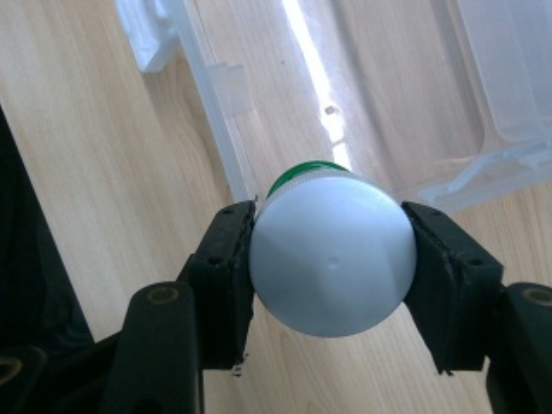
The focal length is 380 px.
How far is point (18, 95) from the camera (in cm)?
26.5
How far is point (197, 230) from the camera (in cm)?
27.5
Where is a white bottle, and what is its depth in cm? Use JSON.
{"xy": [330, 257], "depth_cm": 8.7}
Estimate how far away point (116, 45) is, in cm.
26.6
